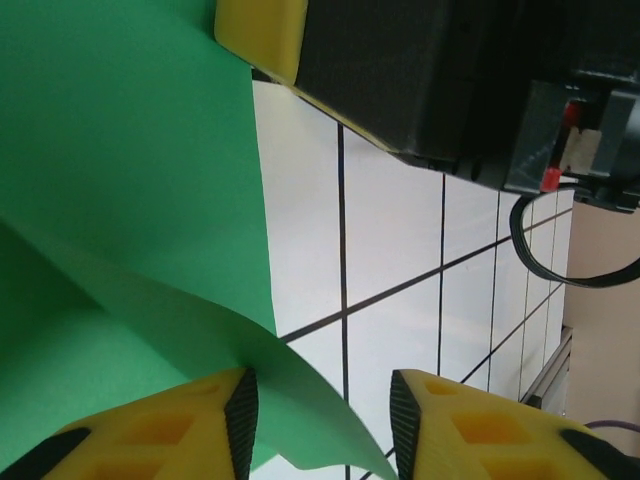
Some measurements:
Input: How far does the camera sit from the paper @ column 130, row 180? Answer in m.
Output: approx. 0.109 m
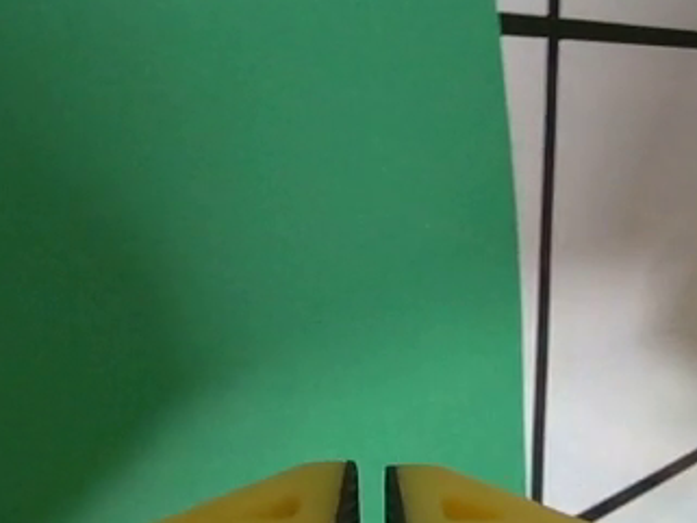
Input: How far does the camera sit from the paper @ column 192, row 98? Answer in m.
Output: approx. 0.107 m
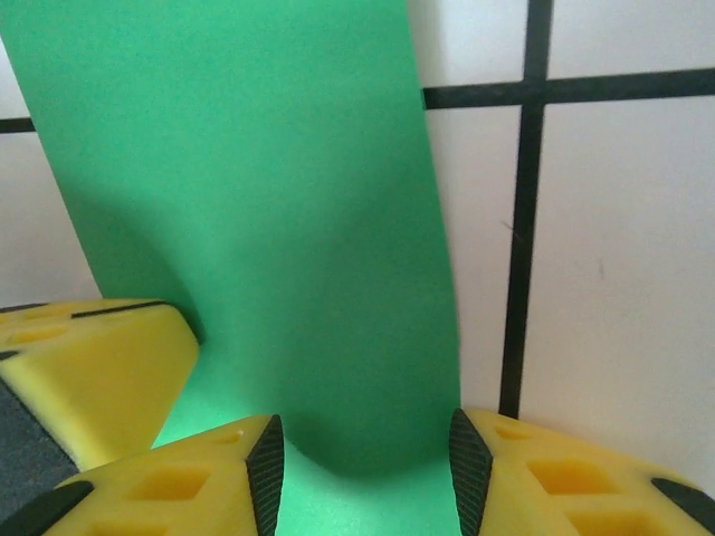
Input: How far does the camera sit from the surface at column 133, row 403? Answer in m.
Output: approx. 0.091 m
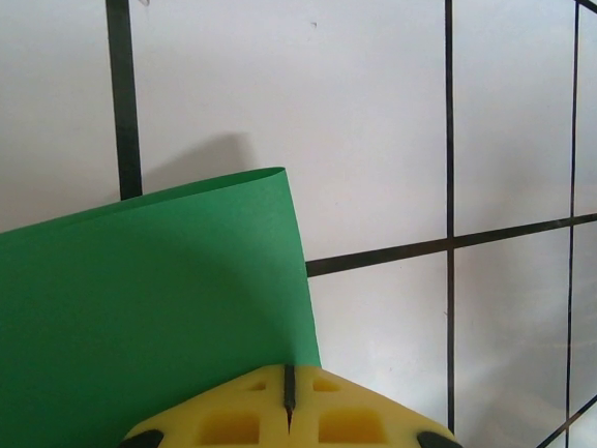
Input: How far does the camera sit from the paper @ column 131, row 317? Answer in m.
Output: approx. 0.073 m
